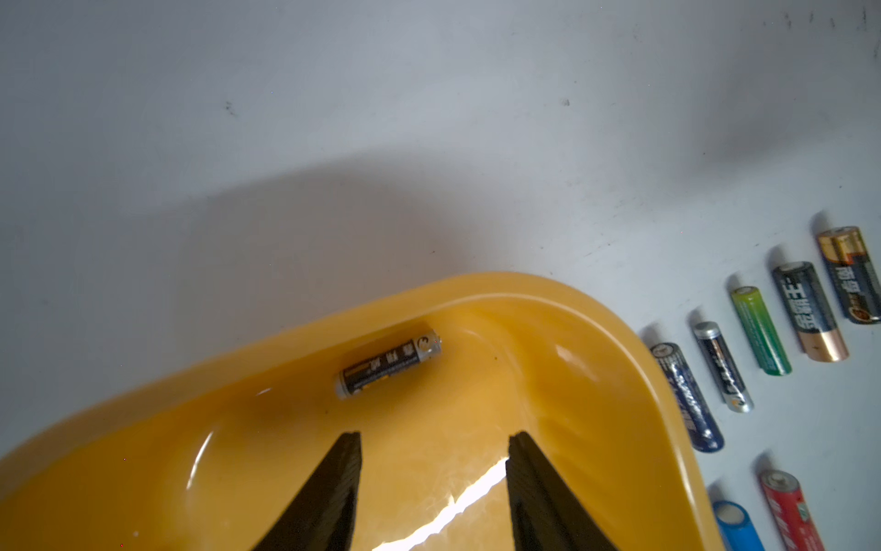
> Robot, is the thin grey battery seen at (717, 354) under 0.2 m from your finger tips?
Yes.
> Left of the end effector or right of it, where's the dark battery seen at (705, 433)?
Right.
